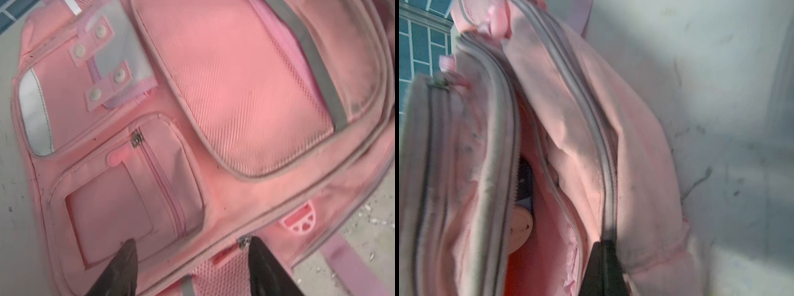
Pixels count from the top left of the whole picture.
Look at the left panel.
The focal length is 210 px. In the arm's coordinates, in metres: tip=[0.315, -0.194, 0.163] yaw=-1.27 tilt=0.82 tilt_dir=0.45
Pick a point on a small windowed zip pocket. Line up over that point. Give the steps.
Small windowed zip pocket: pixel (125, 195)
Spot straight below the gripper: (203, 228)
Gap right in the image: about -0.072 m
Gap up in the image: about 0.022 m
Image right, in the arm's axes = (cos(yaw), sin(yaw)) = (cos(-1.27), sin(-1.27)) = (0.296, -0.955)
Image up, in the arm's axes = (-sin(yaw), cos(yaw)) = (0.955, 0.296)
Move = gap right * image right + gap up * image up = -0.072 * (0.296, -0.955) + 0.022 * (0.955, 0.296) = (0.000, 0.075) m
Target = tip + move = (0.315, -0.194) + (0.000, 0.075) = (0.315, -0.119) m
Length of the move = sqrt(0.000^2 + 0.075^2) = 0.075 m
Already lined up (within 0.02 m)? 0.075 >= 0.02, so no
